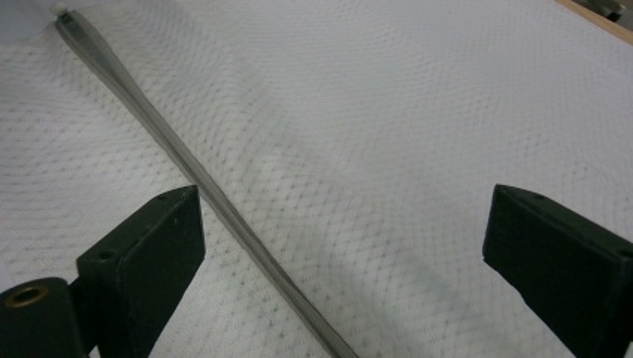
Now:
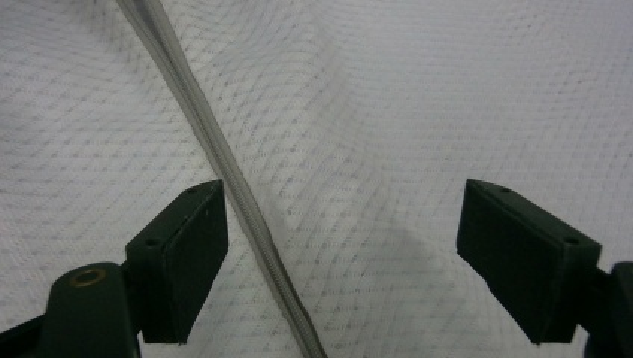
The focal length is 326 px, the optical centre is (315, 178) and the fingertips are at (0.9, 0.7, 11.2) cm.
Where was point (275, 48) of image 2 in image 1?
[208, 73]
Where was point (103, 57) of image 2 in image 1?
[75, 101]
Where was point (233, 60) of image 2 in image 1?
[177, 85]
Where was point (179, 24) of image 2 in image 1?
[133, 68]
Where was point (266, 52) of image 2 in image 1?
[202, 76]
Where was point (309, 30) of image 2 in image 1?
[230, 57]
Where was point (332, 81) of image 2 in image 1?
[255, 91]
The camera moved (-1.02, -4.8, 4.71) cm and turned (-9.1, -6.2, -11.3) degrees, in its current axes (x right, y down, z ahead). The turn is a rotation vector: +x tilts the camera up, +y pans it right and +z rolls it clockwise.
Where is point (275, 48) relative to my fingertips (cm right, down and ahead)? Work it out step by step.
In image 1: (208, 73)
Lens distortion: small
Without the rotation = (208, 73) rotated by (9.1, 6.2, 11.3) degrees = (268, -1)
Parallax in y = -1 - 48 = -49 px
Pixels from centre = -1 - 178 = -179 px
Depth = (focal length * move down - pixels from centre * move ahead) / parallax = (326 * (-4.8) - (-179) * 4.71) / (-49) = (-1564.8 - (-843.09)) / (-49) = -721.71 / (-49) = 14.7 cm
Right of the camera = (x - centre x) * depth / focal length = (275 - 315) * 14.7 / 326 = -1.8 cm
Down from the camera = (y - centre y) * depth / focal length = (48 - 178) * 14.7 / 326 = -5.9 cm
Offset = (right, down, depth) - fingertips = (-1.8, -5.9, 14.7) - (0.9, 0.7, 11.2) = (-2.7, -6.6, 3.5) cm
If I closed now, would that point be between the fingertips? no
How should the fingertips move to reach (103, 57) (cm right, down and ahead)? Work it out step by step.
In image 1: (75, 101)
Lens distortion: small
Without the rotation = (75, 101) rotated by (9.1, 6.2, 11.3) degrees = (137, 9)
Parallax in y = 9 - 57 = -48 px
Pixels from centre = 9 - 178 = -169 px
Depth = (focal length * move down - pixels from centre * move ahead) / parallax = (326 * (-4.8) - (-169) * 4.71) / (-48) = (-1564.8 - (-795.99)) / (-48) = -768.81 / (-48) = 16.0 cm
Right of the camera: about -10.6 cm
Down from the camera: about -6.0 cm
Offset = (right, down, depth) - fingertips = (-10.6, -6.0, 16.0) - (0.9, 0.7, 11.2) = (-11.5, -6.7, 4.8) cm
If I closed now, would that point be between the fingertips? no
